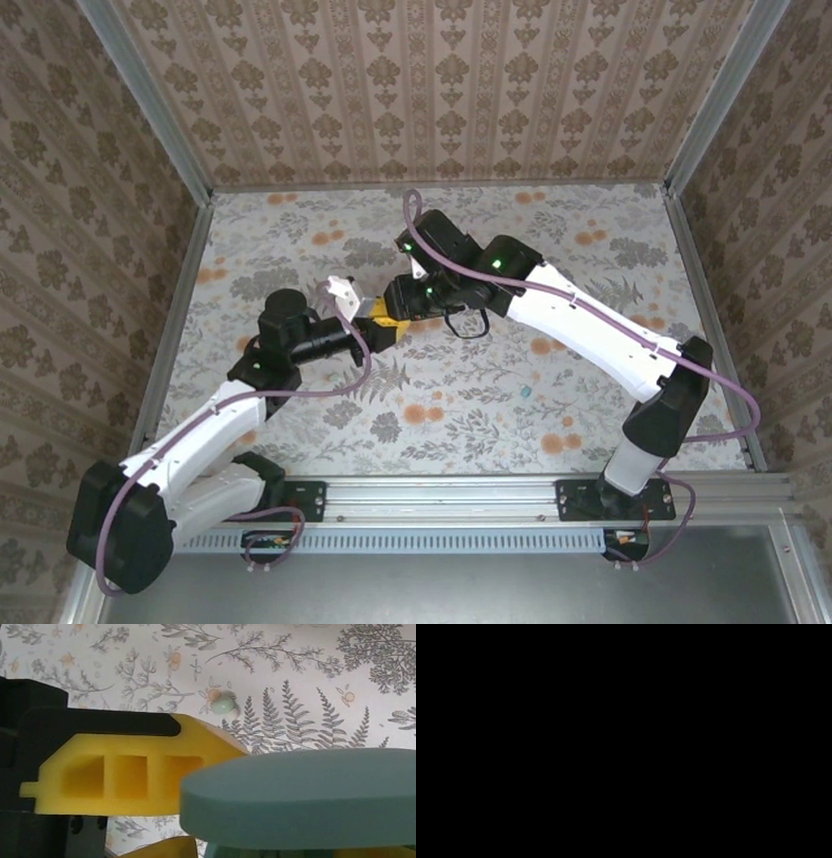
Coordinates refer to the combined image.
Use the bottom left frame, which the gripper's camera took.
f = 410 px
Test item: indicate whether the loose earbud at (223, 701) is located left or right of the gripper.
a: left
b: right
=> a
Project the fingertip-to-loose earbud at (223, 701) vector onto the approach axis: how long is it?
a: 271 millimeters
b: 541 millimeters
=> a
